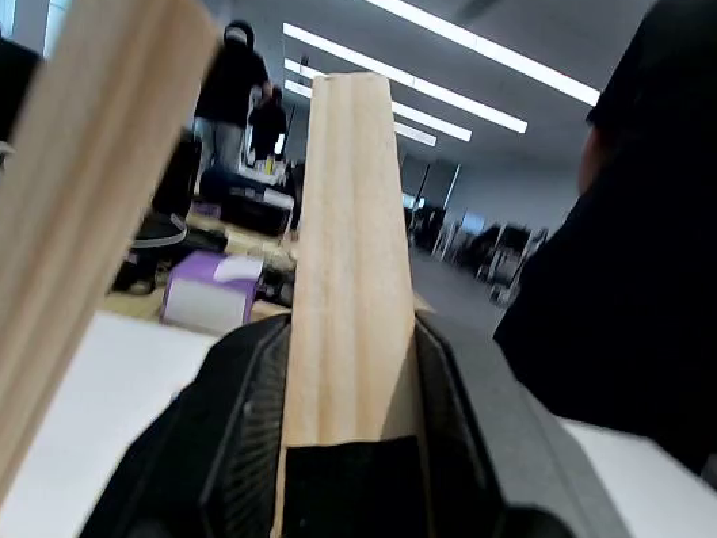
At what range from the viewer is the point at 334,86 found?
0.499ft

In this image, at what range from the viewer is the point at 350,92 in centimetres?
14.9

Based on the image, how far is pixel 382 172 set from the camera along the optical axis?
0.128 meters

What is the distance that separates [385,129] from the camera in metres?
0.138

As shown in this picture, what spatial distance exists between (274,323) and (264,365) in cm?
1.8

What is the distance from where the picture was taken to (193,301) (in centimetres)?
48.8

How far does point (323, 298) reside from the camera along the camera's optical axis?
0.332ft

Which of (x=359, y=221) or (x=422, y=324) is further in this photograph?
(x=359, y=221)

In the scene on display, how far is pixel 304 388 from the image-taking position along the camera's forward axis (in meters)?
0.086

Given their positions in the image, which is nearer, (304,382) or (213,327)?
(304,382)

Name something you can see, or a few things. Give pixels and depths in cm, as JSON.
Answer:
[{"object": "leg", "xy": [347, 258], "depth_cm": 10.9}]

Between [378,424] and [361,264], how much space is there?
0.042 metres

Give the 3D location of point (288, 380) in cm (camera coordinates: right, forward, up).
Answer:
(-1.5, 8.7, -2.4)

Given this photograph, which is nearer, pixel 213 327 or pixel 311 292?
pixel 311 292

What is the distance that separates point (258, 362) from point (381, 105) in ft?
0.348

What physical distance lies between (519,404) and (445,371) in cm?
1.3

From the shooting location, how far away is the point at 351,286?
0.103 meters

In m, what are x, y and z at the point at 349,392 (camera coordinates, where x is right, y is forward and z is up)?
(-0.002, 0.085, -0.026)
